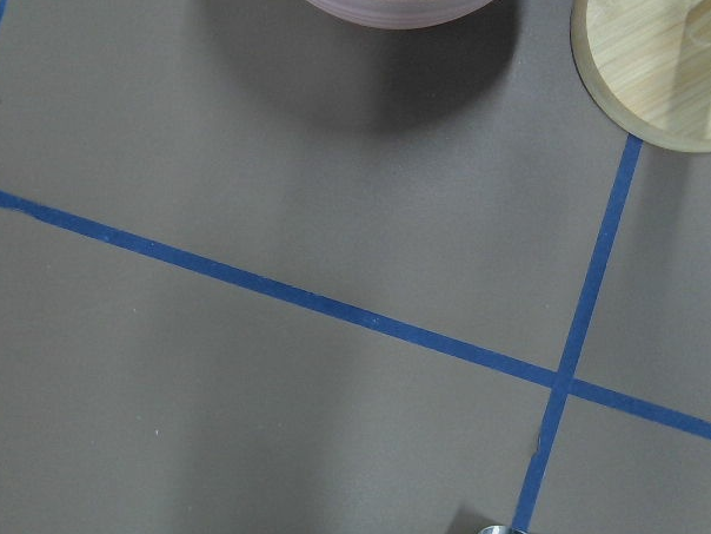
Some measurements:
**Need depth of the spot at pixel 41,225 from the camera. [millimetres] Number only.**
330

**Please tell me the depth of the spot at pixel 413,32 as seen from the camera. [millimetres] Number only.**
339

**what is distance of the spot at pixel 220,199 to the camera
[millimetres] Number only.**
332

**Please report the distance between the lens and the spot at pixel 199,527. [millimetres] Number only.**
319

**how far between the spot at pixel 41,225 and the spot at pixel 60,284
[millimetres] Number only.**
38

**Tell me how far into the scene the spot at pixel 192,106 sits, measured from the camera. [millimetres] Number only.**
336

